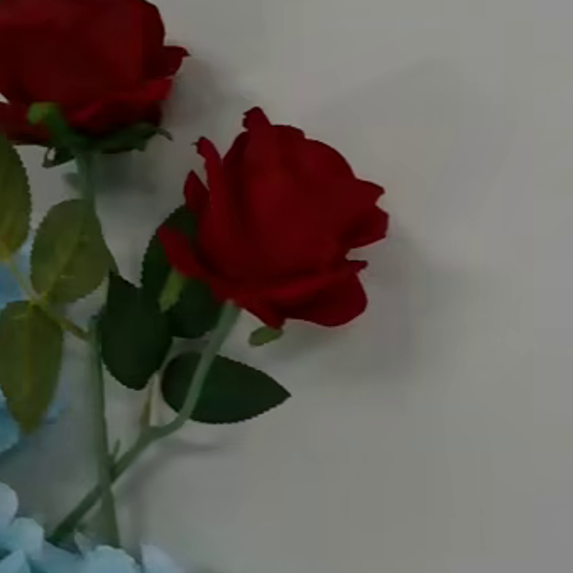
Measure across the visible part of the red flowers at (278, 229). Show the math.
Actual size: about 6.2 cm
Edge pixels: (235, 307), (325, 146)
Size in pixels = sqrt((325 - 235)^2 + (307 - 146)^2) = 184 px
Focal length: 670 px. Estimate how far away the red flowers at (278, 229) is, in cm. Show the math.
Depth = focal length * actual size / size in pixels = 670 * 6.2 / 184 = 22.6 cm
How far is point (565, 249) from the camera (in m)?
0.255
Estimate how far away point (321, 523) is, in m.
0.280
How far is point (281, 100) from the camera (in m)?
0.295
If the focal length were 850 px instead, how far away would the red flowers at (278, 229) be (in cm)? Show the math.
Depth = focal length * actual size / size in pixels = 850 * 6.2 / 184 = 28.6 cm
